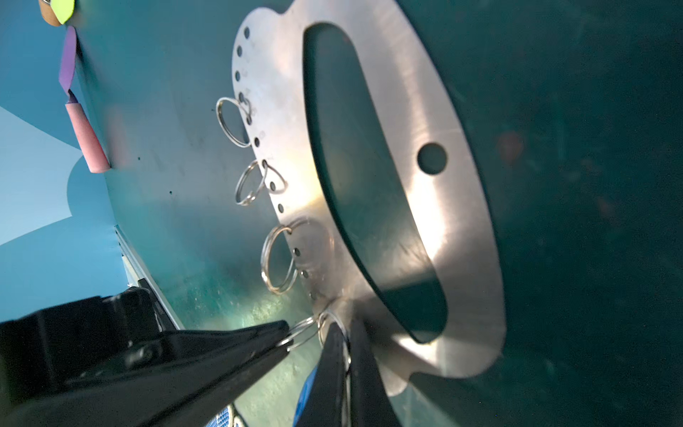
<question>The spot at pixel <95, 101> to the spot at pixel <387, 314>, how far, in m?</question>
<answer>0.52 m</answer>
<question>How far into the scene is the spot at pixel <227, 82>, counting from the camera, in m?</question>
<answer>0.12 m</answer>
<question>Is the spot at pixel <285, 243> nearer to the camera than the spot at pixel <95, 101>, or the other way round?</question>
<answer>the spot at pixel <285, 243></answer>
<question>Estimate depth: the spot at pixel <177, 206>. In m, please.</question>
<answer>0.22 m</answer>
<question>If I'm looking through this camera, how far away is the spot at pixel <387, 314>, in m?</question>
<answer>0.09 m</answer>
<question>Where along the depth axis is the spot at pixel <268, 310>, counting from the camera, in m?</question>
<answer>0.15 m</answer>
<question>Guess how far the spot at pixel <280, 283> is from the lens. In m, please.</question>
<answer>0.13 m</answer>
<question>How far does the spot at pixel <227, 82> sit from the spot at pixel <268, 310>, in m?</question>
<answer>0.12 m</answer>
